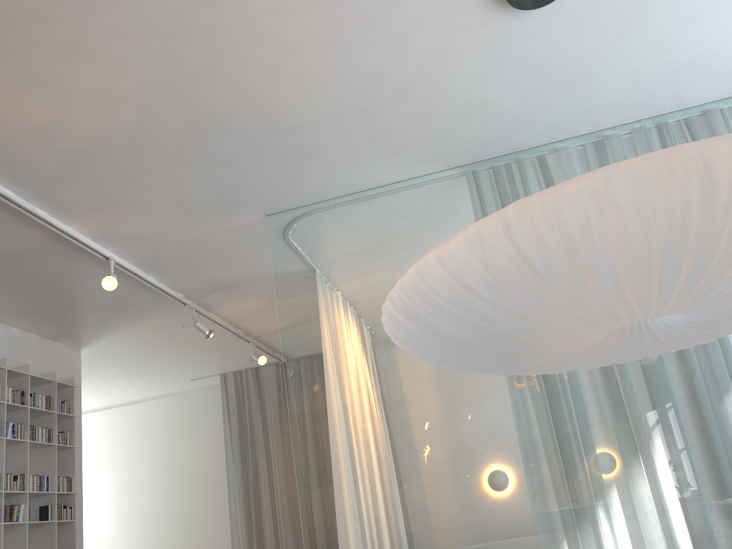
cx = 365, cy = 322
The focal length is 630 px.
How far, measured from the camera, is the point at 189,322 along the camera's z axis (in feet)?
16.5

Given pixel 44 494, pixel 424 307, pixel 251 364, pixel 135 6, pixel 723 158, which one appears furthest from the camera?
pixel 251 364

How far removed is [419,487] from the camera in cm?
297

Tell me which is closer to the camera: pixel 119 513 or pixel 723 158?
pixel 723 158

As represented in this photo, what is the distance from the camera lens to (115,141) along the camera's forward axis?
274 centimetres

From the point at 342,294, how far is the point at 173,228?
3.46ft

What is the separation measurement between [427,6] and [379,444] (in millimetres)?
1910

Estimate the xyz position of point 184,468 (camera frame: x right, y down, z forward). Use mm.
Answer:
(-1949, 1576, 6799)

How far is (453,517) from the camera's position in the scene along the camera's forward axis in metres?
2.90

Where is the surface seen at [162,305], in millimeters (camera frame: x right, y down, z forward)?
(-1479, -120, 4598)

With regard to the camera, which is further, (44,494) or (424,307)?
(44,494)

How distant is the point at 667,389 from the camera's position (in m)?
2.84

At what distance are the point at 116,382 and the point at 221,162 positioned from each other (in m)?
4.01

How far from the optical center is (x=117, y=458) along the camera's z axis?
23.0ft

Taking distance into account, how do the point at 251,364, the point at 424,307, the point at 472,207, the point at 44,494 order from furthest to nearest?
the point at 251,364, the point at 44,494, the point at 472,207, the point at 424,307

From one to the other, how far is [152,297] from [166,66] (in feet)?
7.64

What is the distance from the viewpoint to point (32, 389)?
457cm

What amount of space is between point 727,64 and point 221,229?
8.74 feet

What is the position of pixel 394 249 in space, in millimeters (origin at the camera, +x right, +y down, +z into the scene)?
(152, -383, 3324)

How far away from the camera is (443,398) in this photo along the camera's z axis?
3.05 m

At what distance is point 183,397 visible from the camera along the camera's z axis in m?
7.03

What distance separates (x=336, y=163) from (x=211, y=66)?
90 centimetres
